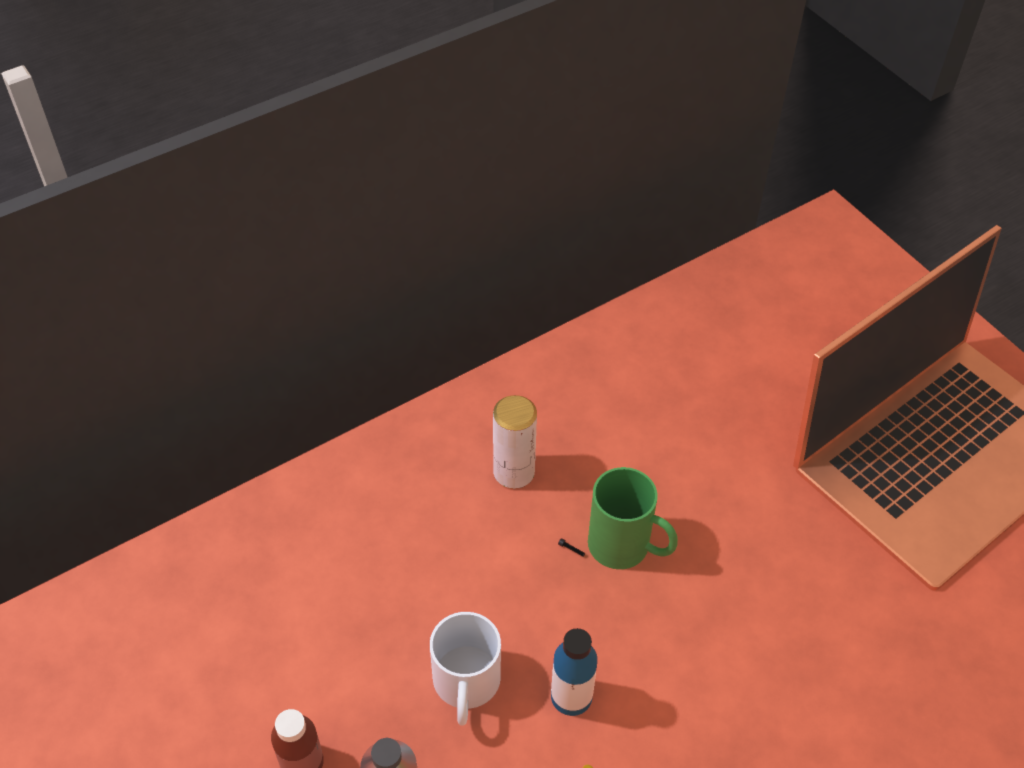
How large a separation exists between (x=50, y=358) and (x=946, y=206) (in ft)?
6.895

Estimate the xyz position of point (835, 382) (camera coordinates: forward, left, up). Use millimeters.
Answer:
(1541, -394, 2)

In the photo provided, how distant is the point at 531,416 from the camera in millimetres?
1518

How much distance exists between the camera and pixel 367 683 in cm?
144.8

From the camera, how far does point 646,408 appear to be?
5.562ft

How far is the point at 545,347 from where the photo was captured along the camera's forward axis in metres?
1.759

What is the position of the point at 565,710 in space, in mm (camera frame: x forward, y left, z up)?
(1418, -60, -366)

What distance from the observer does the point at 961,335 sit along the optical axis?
173.1cm

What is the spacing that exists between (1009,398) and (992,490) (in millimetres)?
158

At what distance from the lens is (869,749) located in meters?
1.405

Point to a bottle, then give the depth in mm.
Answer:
(296, 741), 1312 mm

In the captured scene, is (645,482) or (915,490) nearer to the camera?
(645,482)

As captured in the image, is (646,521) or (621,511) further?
(621,511)

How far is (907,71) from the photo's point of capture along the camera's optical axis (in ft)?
10.256

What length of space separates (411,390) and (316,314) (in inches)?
11.45

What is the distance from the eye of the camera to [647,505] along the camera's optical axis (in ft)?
5.008

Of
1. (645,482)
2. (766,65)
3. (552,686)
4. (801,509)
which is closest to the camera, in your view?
(552,686)

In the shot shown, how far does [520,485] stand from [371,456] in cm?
20.0
